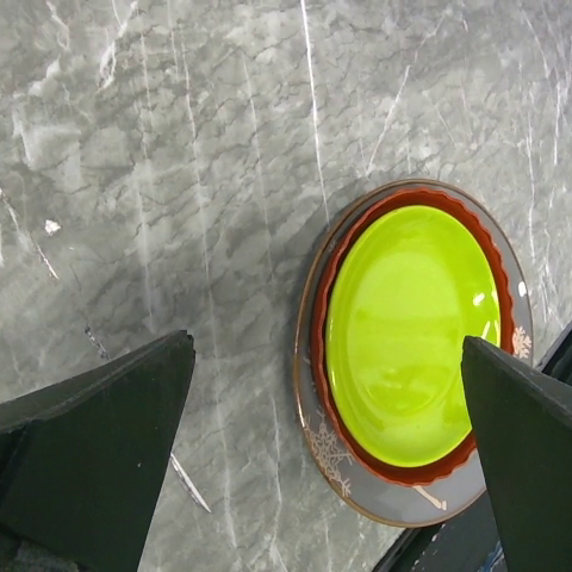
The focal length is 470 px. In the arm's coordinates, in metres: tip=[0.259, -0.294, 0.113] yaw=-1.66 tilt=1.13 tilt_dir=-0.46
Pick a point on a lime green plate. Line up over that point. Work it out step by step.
Lime green plate: pixel (414, 288)
Where the gripper would land: (208, 343)
Error right in the picture ≈ 0.121 m
Error up in the picture ≈ 0.035 m
Picture right, in the arm's axes = (cos(yaw), sin(yaw)) = (cos(-1.66), sin(-1.66)) = (-0.089, -0.996)
Picture up, in the arm's axes = (-sin(yaw), cos(yaw)) = (0.996, -0.089)
Move = error right × picture right + error up × picture up = 0.121 × (-0.089, -0.996) + 0.035 × (0.996, -0.089) = (0.024, -0.124) m
Target = tip + move = (0.259, -0.294) + (0.024, -0.124) = (0.283, -0.418) m
Distance to move = √(0.024² + (-0.124)²) = 0.126 m
Lined up before moving (within 0.02 m)? 0.126 ≥ 0.02, so no
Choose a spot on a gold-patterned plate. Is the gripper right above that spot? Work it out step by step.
Gold-patterned plate: pixel (396, 505)
Where the gripper would land: (208, 343)
Error right in the picture ≈ 0.109 m
Error up in the picture ≈ -0.092 m
Picture right, in the arm's axes = (cos(yaw), sin(yaw)) = (cos(-1.66), sin(-1.66)) = (-0.089, -0.996)
Picture up, in the arm's axes = (-sin(yaw), cos(yaw)) = (0.996, -0.089)
Move = error right × picture right + error up × picture up = 0.109 × (-0.089, -0.996) + (-0.092) × (0.996, -0.089) = (-0.101, -0.100) m
Target = tip + move = (0.259, -0.294) + (-0.101, -0.100) = (0.158, -0.394) m
Distance to move = √((-0.101)² + (-0.100)²) = 0.142 m
Lined up (within 0.02 m)? 0.142 ≥ 0.02, so no
